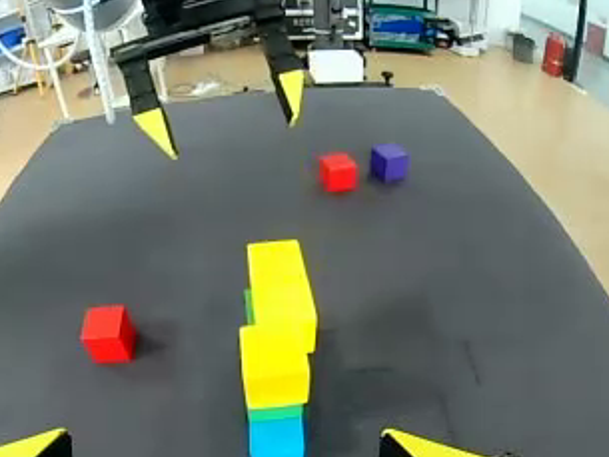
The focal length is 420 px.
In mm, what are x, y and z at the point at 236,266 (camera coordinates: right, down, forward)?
(-58, 32, 359)

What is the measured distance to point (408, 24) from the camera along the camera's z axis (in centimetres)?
383.9

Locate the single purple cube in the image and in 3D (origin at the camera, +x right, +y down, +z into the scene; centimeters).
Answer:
[388,160], at (9.1, -7.5, 45.0)

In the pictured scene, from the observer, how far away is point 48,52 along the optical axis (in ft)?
5.869

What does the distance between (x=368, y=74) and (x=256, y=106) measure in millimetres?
2838

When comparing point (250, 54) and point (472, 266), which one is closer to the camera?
point (472, 266)

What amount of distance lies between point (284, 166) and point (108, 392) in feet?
1.050

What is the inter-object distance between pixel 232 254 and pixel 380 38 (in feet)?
13.095

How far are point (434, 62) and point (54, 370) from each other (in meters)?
3.965

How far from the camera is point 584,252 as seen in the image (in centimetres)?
159.0

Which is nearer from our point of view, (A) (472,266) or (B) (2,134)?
(A) (472,266)

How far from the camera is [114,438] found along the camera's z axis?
0.228 meters

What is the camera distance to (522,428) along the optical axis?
236 millimetres

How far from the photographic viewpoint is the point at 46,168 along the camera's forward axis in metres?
0.517

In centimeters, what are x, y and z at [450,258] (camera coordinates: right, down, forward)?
(13.3, 2.4, 36.8)

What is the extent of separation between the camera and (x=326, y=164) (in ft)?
1.439

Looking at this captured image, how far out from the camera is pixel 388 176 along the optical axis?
18.16 inches

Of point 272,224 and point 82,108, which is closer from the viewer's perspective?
point 272,224
